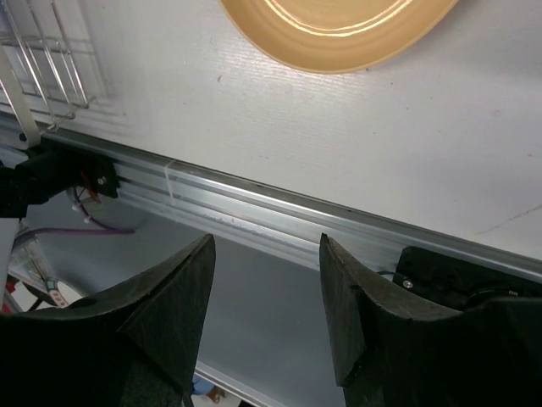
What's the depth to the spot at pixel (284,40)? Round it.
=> 27 centimetres
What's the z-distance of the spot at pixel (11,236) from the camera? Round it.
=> 44 centimetres
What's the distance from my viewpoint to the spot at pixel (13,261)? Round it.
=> 96 centimetres
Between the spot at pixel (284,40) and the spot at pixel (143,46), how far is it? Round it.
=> 17 centimetres
